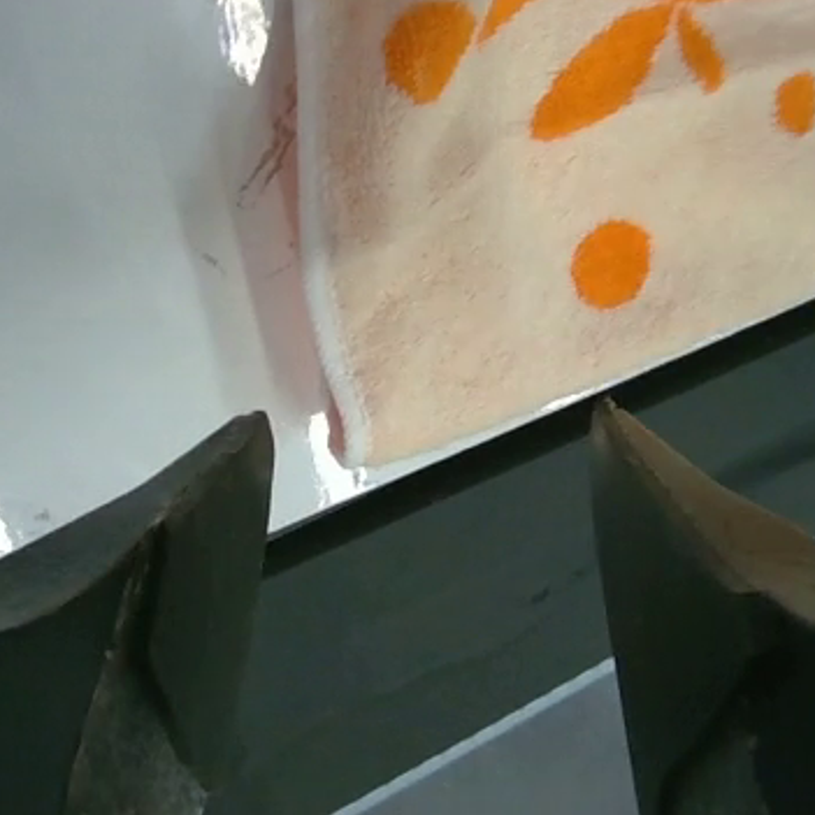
Query: which way to nudge the arm for the orange towel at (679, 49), left or right
Use a full sentence.
Result: In this image, the orange towel sits on the gripper's right.
Query: Robot, how far forward along the approach axis is the orange towel from your fingertips? Use a full sentence.
Result: The forward distance from the fingertips along the gripper's axis to the orange towel is 4 inches.
